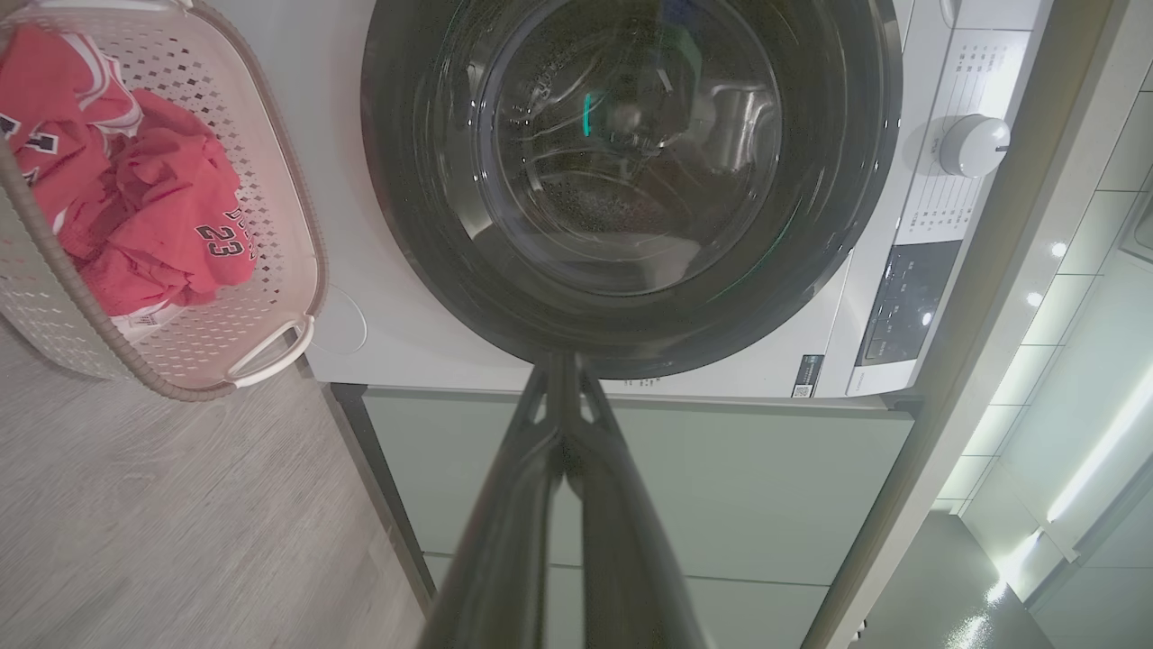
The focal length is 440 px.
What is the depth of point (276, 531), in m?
0.631
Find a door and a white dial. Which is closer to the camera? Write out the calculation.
Door: at (631, 179), depth ~ 48.2 cm
White dial: at (973, 144), depth ~ 40.1 cm
Depths: 40.1 < 48.2
Closer: white dial
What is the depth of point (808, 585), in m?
0.807
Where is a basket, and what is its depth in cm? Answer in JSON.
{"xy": [269, 234], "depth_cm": 48.1}
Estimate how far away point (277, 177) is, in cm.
45.4
